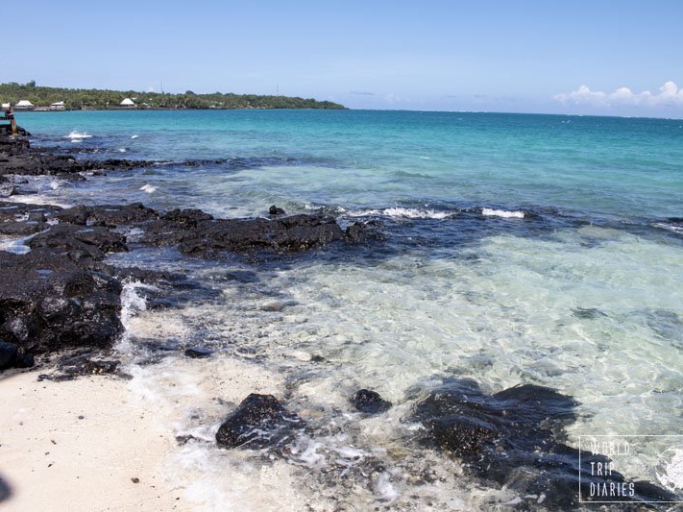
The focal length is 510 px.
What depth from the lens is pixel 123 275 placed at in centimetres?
1000

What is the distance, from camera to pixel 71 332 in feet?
24.6

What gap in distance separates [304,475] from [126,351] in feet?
12.4

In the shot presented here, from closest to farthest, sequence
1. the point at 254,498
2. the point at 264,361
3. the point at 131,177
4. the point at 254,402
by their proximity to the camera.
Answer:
the point at 254,498
the point at 254,402
the point at 264,361
the point at 131,177

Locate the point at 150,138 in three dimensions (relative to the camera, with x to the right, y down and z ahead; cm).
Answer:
(-1846, -1132, 4911)

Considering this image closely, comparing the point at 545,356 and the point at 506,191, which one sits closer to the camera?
the point at 545,356

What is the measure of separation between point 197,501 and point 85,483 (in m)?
1.08

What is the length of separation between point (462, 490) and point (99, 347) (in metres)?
5.44

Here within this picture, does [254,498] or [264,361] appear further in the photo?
[264,361]

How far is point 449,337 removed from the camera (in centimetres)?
811

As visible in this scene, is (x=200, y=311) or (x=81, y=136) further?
(x=81, y=136)

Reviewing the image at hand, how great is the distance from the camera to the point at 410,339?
8008 millimetres

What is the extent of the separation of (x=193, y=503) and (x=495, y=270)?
868 centimetres

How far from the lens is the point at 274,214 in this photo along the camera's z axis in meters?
16.2

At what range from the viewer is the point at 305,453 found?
5185 mm

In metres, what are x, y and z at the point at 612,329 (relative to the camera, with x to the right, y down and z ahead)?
(4.58, 1.25, 8.49)

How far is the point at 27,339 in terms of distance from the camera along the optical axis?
718 centimetres

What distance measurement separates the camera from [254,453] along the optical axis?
517cm

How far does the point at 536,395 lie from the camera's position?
254 inches

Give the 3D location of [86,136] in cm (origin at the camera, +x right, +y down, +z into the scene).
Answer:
(-2446, -1145, 4895)

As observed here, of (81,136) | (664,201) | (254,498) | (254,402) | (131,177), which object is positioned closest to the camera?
(254,498)

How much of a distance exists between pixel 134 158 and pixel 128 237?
21.2 metres

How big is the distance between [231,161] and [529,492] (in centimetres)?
2910
